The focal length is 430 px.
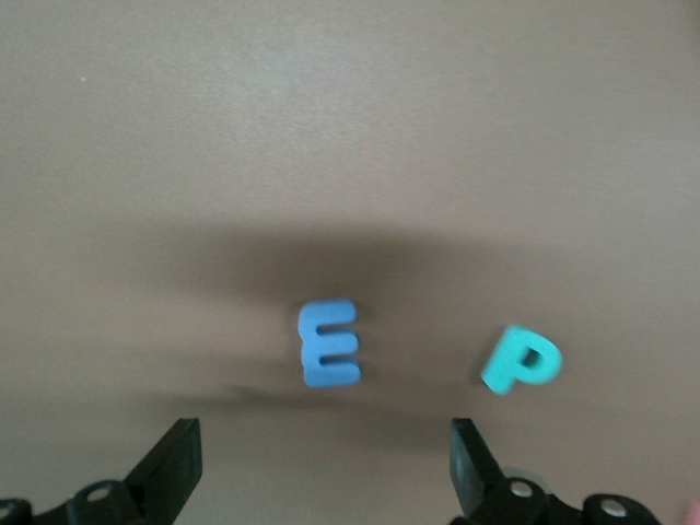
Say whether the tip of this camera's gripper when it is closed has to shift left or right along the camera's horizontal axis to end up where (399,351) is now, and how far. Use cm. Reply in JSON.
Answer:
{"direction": "right", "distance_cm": 3.1}

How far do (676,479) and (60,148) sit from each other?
0.318 m

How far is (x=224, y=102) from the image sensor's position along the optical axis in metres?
0.161

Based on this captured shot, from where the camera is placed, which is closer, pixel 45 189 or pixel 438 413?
pixel 45 189

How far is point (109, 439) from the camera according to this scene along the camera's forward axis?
18.7 centimetres

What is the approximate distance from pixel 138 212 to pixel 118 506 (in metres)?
0.109

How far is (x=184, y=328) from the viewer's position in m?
0.179

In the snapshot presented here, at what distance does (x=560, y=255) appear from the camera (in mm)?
183

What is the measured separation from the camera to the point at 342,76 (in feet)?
0.532

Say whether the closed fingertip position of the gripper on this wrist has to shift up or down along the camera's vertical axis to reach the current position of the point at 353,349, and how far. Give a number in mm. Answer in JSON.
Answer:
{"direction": "up", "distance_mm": 28}

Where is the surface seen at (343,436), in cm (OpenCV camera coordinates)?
(-0.4, 7.8, 19.4)

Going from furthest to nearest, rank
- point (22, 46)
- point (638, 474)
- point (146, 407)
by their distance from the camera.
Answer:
1. point (638, 474)
2. point (146, 407)
3. point (22, 46)

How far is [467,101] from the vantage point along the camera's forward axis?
0.167 meters

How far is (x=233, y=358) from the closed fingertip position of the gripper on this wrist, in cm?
5.1

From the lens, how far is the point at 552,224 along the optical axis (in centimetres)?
18.0

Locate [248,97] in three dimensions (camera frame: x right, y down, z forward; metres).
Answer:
(-0.040, -0.065, 0.162)

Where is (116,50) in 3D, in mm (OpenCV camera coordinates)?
(-88, -80, 155)

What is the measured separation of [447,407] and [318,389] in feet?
0.197

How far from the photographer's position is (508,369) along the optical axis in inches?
7.29

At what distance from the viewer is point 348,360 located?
7.22 inches

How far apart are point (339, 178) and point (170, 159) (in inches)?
2.62

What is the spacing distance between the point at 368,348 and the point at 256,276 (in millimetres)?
57

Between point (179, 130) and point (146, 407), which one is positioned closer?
point (179, 130)

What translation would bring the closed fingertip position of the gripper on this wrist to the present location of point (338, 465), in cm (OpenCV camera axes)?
(0.3, 3.0, 3.3)

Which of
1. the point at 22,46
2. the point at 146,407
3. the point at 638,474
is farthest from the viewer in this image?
the point at 638,474

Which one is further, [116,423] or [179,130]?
[116,423]

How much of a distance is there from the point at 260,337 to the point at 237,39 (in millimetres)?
118
